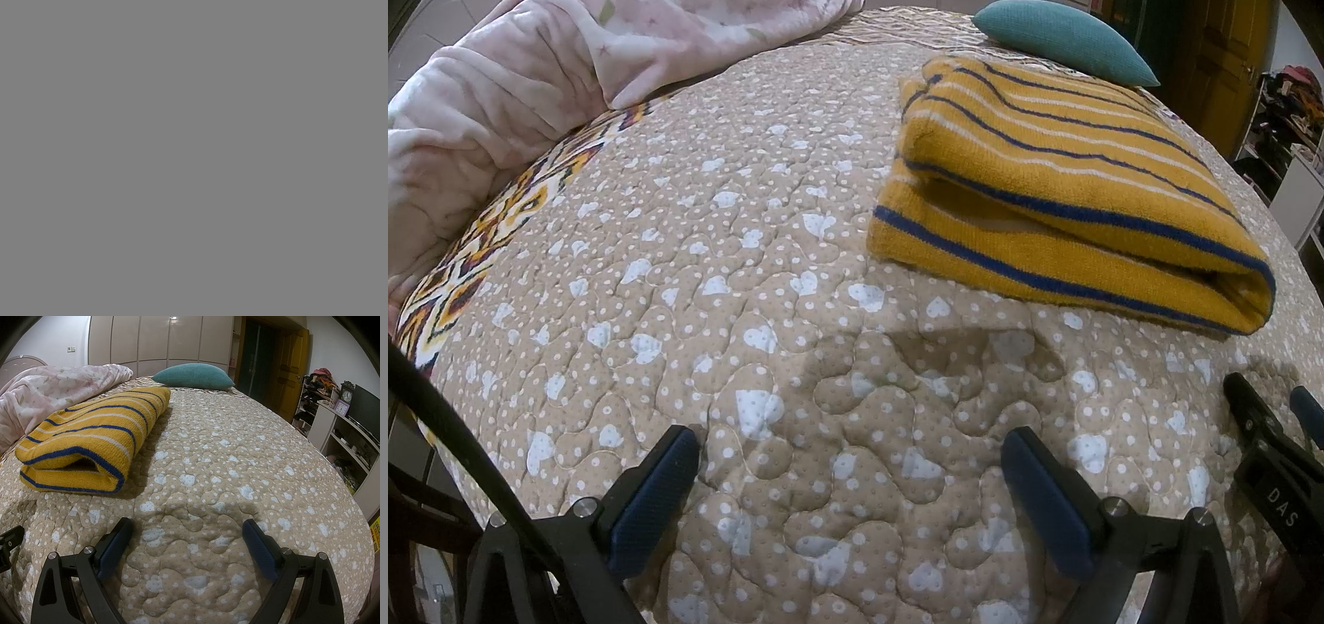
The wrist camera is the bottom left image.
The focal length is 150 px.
What's the distance from my viewpoint to the yellow door seen at (290, 375)? -> 1722 millimeters
Which object lies further away from the lens, the spot at (83, 581) or the teal pillow seen at (195, 375)? -> the teal pillow seen at (195, 375)
Estimate the camera's range to the spot at (132, 574). -> 78 millimeters
How far does the spot at (75, 550) lie from the point of view of this shot? -> 81 millimeters
How far into the scene is the spot at (113, 473), counting from the camera? -> 98 millimeters
Is the gap between the camera and the spot at (148, 385) smaller than 1500 millimeters? (Y/N) -> Y
Pick the farther one: the spot at (159, 392) or the spot at (239, 451). -> the spot at (159, 392)
